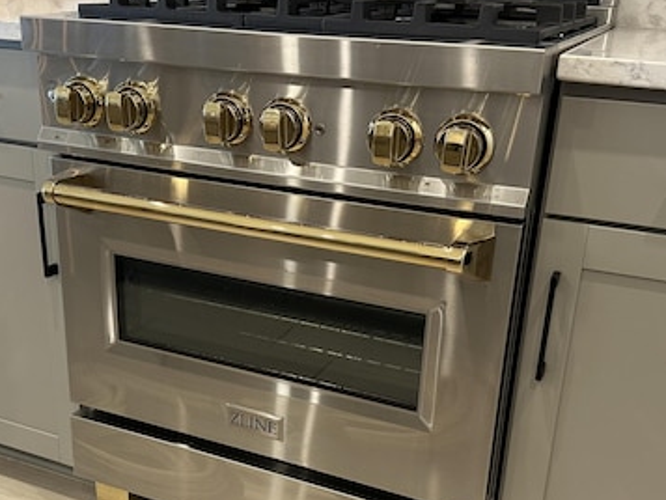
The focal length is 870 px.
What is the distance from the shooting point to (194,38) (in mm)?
1273

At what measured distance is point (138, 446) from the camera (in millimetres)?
1584

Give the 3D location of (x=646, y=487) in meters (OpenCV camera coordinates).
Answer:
(0.46, 0.35, 1.27)

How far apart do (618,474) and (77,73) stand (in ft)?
3.40

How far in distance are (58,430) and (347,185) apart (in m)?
0.87

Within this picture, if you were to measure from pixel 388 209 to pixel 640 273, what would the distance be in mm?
349

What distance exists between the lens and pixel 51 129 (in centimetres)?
145

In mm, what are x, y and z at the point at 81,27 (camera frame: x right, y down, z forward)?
(-389, -342, 1348)

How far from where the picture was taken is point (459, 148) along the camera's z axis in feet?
3.76

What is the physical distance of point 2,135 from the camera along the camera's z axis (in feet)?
5.02

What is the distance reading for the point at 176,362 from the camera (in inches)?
58.4

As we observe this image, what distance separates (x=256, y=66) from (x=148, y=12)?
23 centimetres

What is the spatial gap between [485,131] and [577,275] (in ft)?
0.80

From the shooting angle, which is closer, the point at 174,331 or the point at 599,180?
the point at 599,180

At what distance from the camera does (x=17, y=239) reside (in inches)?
62.8

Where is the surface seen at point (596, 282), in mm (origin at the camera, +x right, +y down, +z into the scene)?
(362, 46, 1215)

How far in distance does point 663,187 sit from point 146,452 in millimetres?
996

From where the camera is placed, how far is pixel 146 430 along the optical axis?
1.59 metres

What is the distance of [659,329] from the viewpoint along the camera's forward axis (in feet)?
3.93

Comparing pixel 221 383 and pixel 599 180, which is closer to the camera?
pixel 599 180
